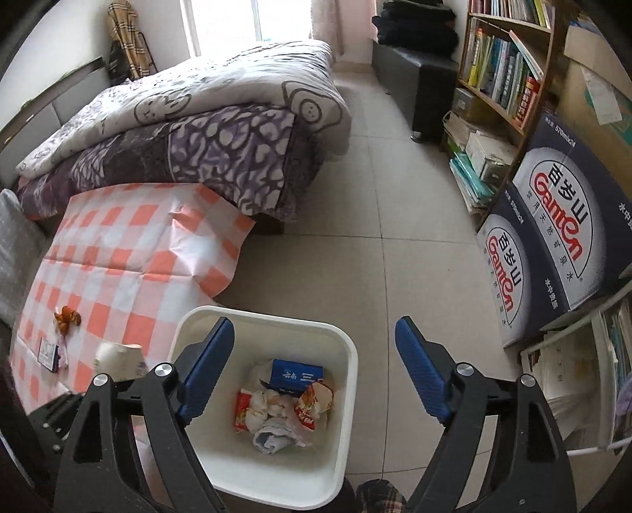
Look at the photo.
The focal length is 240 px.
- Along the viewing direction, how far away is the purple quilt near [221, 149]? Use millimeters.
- I'd say 424 mm.
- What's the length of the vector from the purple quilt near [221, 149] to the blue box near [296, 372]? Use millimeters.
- Just about 470 mm.
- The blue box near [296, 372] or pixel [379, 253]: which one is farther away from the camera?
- Pixel [379, 253], it's more distant.
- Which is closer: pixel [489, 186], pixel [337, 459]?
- Pretty sure it's pixel [337, 459].
